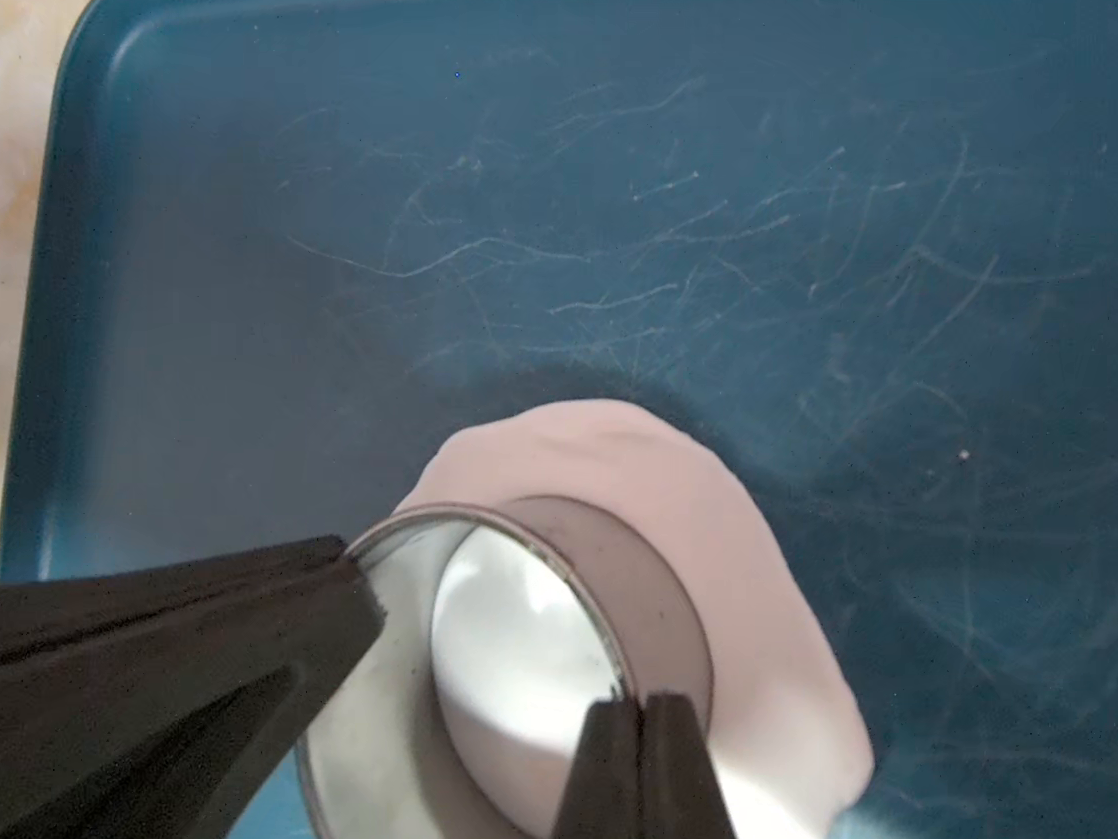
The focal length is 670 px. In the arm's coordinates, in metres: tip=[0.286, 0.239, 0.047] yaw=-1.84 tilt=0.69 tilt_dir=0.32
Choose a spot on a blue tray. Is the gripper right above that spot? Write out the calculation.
Blue tray: pixel (1037, 172)
Going straight down, the gripper lands at: (692, 694)
Offset right in the picture ≈ 0.056 m
Offset up in the picture ≈ 0.083 m
Picture right, in the arm's axes = (cos(yaw), sin(yaw)) = (cos(-1.84), sin(-1.84)) = (-0.266, -0.964)
Picture up, in the arm's axes = (-sin(yaw), cos(yaw)) = (0.964, -0.266)
Move = offset right * picture right + offset up * picture up = 0.056 * (-0.266, -0.964) + 0.083 * (0.964, -0.266) = (0.065, -0.076) m
Goal = tip + move = (0.286, 0.239) + (0.065, -0.076) = (0.351, 0.163) m
Distance to move = sqrt(0.065^2 + (-0.076)^2) = 0.100 m
Lined up (within 0.02 m)? 0.100 >= 0.02, so no
